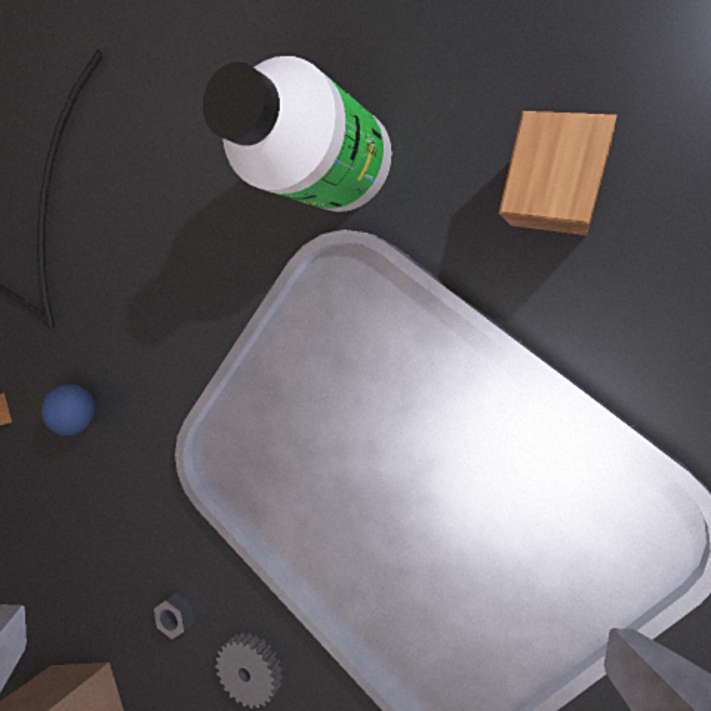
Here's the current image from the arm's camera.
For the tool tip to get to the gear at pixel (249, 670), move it 2.9cm to the left, 21.9cm down and 25.2cm forward.
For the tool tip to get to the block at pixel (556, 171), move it 10.8cm to the right, 10.2cm up and 15.6cm forward.
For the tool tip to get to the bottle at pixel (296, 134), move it 0.0cm to the left, 11.9cm up and 16.6cm forward.
